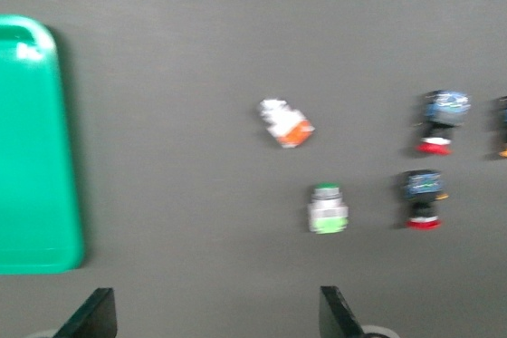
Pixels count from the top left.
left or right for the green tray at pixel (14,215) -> Left
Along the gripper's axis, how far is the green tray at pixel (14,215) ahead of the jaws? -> 324 millimeters
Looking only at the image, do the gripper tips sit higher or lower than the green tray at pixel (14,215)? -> Lower
